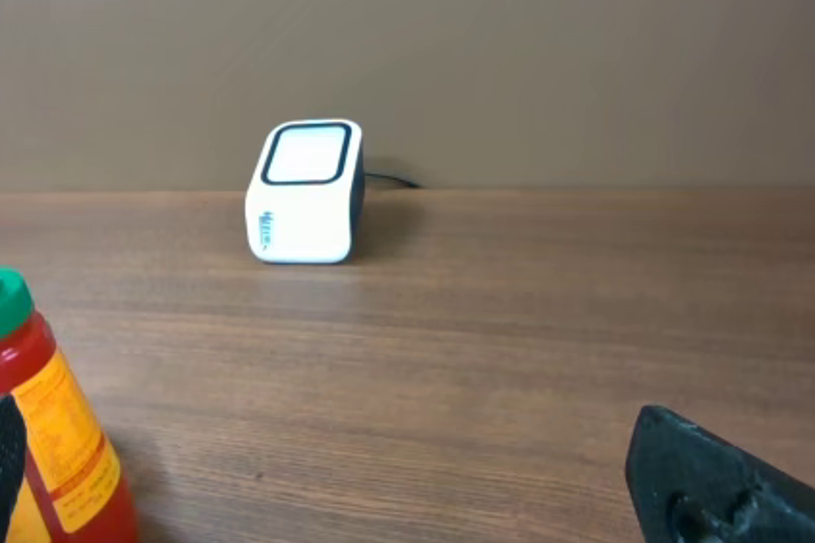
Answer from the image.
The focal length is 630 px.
Q: The white cube scanner seen at (304, 194) on the left side of the tool?
(A) Yes
(B) No
A: (A)
Q: Please estimate how far the white cube scanner seen at (304, 194) lies ahead of the gripper tips along its pointing axis.
(A) 40 cm
(B) 79 cm
A: (A)
